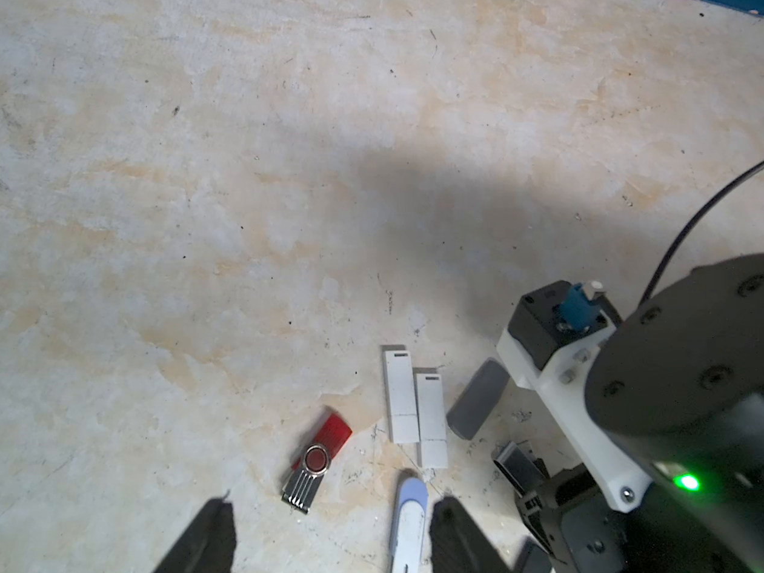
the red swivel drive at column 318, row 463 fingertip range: 15.6 cm
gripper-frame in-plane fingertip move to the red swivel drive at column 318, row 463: left: 1.3 cm, down: 11.0 cm
